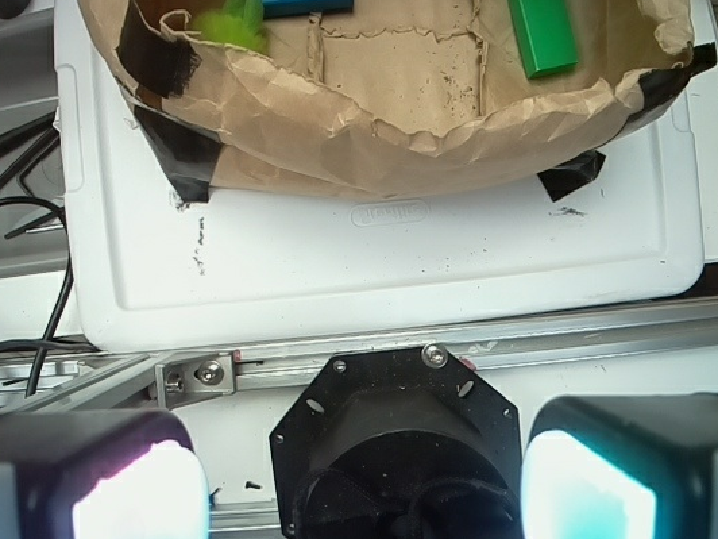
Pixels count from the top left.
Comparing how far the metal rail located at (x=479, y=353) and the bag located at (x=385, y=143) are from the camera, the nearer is the bag.
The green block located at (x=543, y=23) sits 27.5 centimetres from the camera.
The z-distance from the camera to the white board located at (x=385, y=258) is 29.2 centimetres.
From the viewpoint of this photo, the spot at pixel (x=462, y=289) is 29.2 centimetres away.
